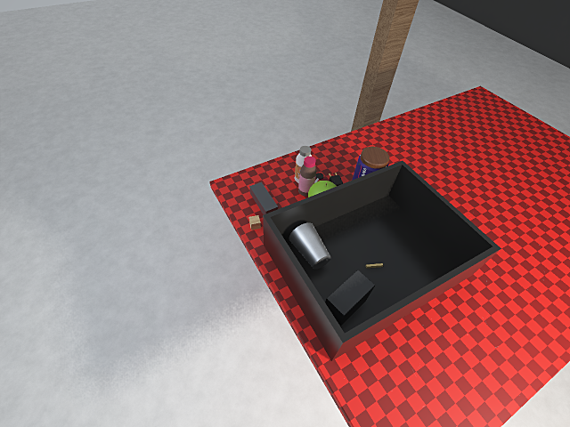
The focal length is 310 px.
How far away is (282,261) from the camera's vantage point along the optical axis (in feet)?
2.158

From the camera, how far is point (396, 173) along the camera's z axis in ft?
2.657

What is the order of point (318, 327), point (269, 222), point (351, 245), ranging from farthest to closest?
1. point (351, 245)
2. point (269, 222)
3. point (318, 327)

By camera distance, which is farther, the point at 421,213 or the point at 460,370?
the point at 421,213

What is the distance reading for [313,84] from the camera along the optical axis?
2.660 m

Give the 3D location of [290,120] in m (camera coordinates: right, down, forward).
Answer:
(0.044, -0.700, 2.327)

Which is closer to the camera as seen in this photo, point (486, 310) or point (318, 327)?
point (318, 327)

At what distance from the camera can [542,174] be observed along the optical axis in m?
0.963

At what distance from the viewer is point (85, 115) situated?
2.270m

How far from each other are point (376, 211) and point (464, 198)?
10.72 inches

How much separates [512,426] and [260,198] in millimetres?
1300

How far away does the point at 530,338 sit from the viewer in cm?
64.5

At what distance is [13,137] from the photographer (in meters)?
2.086

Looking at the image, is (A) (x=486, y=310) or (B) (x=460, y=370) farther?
(A) (x=486, y=310)

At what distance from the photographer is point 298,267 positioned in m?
0.593

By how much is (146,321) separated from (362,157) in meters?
1.163

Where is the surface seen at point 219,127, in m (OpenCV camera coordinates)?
(-0.474, -0.622, 2.239)

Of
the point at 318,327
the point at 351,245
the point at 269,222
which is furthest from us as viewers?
the point at 351,245

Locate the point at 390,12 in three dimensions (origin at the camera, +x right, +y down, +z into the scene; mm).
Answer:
(522, -993, 1530)

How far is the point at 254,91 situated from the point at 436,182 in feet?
6.593

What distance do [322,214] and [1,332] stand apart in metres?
1.487

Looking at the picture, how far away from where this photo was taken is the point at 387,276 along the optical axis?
2.359ft

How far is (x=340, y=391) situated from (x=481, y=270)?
44.8cm
